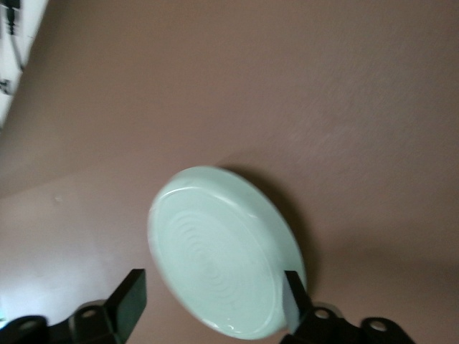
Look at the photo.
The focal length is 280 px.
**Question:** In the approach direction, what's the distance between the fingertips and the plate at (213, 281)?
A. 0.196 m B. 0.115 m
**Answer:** B.

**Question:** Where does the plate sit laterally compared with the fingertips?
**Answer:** Left 0.009 m.

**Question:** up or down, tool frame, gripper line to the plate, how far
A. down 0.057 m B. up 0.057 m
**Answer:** A.

